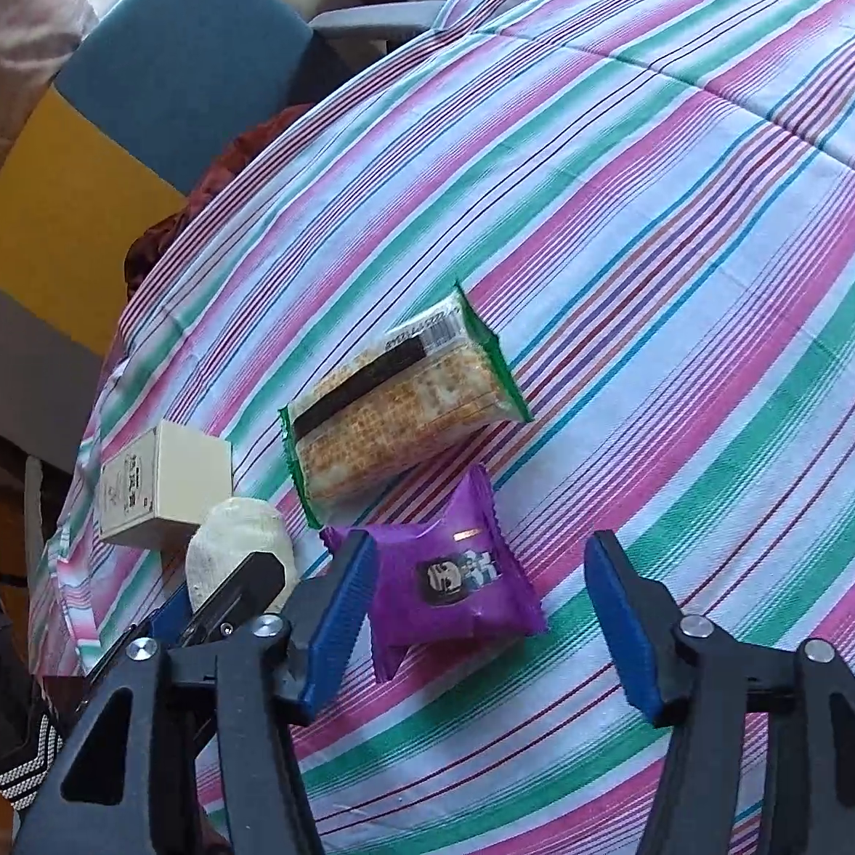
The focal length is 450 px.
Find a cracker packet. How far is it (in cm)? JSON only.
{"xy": [431, 381], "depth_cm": 15.1}
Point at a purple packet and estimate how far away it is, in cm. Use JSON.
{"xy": [451, 577], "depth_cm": 12.7}
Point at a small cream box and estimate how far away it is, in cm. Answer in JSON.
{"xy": [160, 486], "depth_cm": 17.5}
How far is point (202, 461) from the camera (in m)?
0.205
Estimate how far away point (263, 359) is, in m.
0.238
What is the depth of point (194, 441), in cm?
20.4
